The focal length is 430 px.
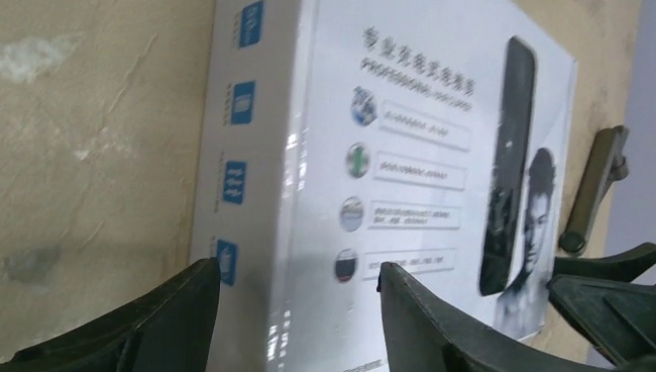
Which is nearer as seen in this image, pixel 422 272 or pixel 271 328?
pixel 271 328

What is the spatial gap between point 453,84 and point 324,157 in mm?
92

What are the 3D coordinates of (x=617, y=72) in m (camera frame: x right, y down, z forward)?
(0.425, -0.167, 0.643)

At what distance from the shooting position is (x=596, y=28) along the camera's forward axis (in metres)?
0.56

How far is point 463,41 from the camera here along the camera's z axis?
21.1 cm

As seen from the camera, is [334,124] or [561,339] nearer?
[334,124]

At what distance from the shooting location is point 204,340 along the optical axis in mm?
122

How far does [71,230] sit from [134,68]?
6.4 cm

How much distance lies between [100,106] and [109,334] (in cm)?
10.1

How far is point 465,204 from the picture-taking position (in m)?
0.23

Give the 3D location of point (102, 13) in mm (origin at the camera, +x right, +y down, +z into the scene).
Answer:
(-80, -61, 153)

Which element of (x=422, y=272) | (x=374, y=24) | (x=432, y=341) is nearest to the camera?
(x=432, y=341)

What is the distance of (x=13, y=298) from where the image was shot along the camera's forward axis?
0.14 metres

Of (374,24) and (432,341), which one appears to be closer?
(432,341)

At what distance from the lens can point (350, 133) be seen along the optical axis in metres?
0.16

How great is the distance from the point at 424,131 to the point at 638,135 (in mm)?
688

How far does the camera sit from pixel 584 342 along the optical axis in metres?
0.65

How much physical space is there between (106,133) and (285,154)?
0.07 m

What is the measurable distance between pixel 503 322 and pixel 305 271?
0.18 metres

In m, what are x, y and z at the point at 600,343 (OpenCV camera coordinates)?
(0.189, 0.109, 0.297)

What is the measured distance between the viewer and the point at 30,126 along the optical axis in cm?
14.0

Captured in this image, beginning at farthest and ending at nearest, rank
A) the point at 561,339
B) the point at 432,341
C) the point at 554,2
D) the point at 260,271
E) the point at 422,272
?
the point at 561,339 > the point at 554,2 > the point at 422,272 > the point at 260,271 > the point at 432,341

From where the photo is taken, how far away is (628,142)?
2.335 feet
